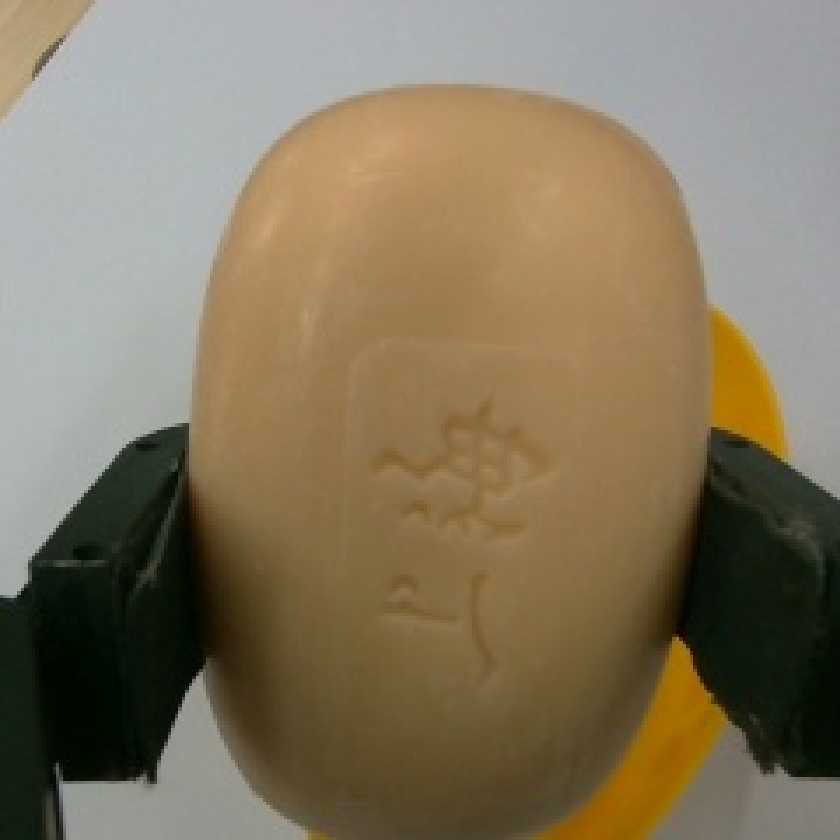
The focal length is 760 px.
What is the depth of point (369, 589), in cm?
7.8
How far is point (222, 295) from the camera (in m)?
0.081
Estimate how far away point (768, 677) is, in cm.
7.5
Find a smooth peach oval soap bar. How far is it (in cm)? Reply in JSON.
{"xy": [449, 411], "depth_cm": 7.5}
